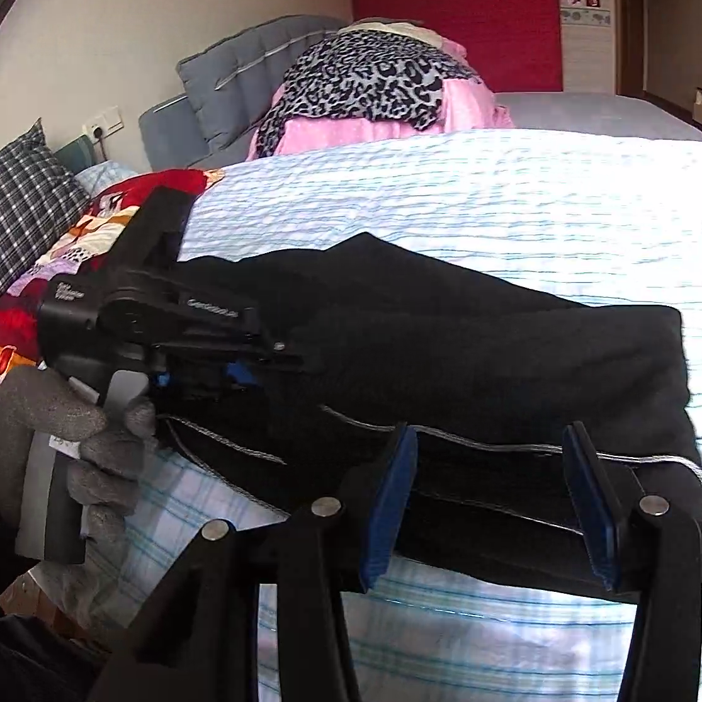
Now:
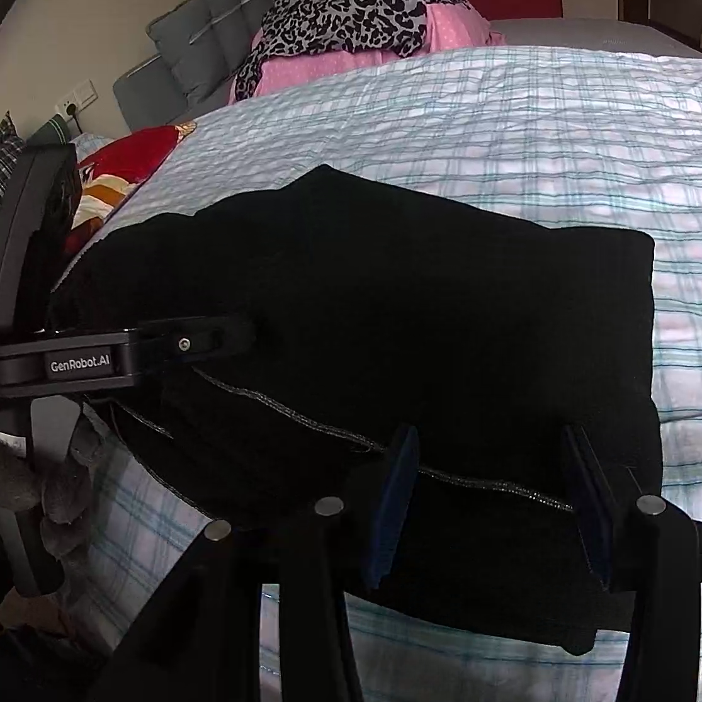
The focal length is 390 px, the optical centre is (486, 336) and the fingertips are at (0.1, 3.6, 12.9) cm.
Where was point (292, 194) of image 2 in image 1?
[335, 255]
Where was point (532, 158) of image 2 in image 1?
[548, 240]
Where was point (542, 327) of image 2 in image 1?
[573, 374]
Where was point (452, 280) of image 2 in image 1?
[501, 338]
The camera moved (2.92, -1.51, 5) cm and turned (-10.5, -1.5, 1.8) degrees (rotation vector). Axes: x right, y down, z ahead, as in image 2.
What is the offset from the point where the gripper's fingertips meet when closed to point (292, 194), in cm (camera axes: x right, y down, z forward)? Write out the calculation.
Same point in image 1: (335, 255)
Lens distortion: too large to triangulate
Depth ≈ 27.7 cm
Right of the camera ≈ -16.0 cm
Down from the camera ≈ -11.7 cm
Offset = (right, down, depth) - fingertips = (-16.0, -11.7, 27.7) - (0.1, 3.6, 12.9) = (-16.1, -15.3, 14.8) cm
Is that point where the fingertips would close? no
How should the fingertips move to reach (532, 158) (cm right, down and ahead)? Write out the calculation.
Same point in image 1: (548, 240)
Lens distortion: too large to triangulate
Depth ≈ 31.4 cm
Right of the camera ≈ 4.0 cm
Down from the camera ≈ -15.6 cm
Offset = (right, down, depth) - fingertips = (4.0, -15.6, 31.4) - (0.1, 3.6, 12.9) = (3.9, -19.2, 18.5) cm
Is that point where the fingertips would close? no
